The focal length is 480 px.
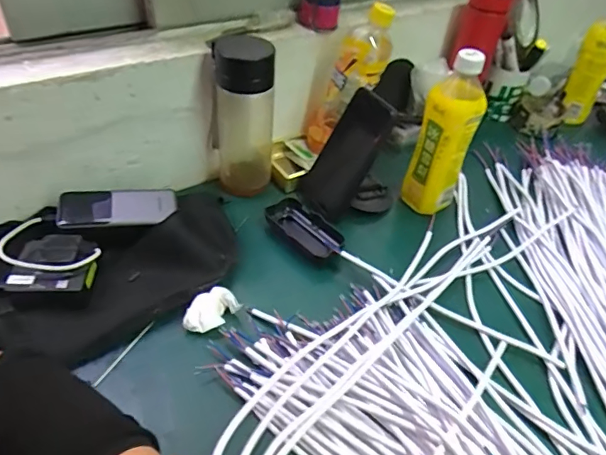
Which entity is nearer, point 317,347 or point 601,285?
point 317,347

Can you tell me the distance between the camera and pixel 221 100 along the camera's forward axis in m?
0.585

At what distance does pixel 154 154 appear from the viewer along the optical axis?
2.092 feet

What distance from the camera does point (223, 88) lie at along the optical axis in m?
0.575

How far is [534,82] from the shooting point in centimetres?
86.0

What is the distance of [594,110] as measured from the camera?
897 millimetres

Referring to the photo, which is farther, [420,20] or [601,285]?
[420,20]

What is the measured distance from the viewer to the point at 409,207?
26.94 inches

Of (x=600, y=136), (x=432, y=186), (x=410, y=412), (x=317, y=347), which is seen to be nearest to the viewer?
(x=410, y=412)

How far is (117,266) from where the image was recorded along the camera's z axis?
54.9 cm

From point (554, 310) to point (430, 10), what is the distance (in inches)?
19.57

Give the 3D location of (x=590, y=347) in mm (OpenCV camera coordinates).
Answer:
(312, 130, 515)

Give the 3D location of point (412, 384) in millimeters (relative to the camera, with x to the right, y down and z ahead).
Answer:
(101, 146, 440)

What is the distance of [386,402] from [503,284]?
0.795 feet

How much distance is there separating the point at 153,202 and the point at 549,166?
59.3 cm

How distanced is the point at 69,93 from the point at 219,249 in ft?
0.783

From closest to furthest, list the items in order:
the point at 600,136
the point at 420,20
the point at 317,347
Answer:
1. the point at 317,347
2. the point at 420,20
3. the point at 600,136

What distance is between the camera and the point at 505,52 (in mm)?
779

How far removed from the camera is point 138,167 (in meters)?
0.643

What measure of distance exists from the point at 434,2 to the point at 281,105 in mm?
297

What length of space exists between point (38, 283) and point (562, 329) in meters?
0.573

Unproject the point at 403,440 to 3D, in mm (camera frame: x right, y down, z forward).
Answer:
(87, 185, 412)

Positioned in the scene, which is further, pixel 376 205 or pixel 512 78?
pixel 512 78
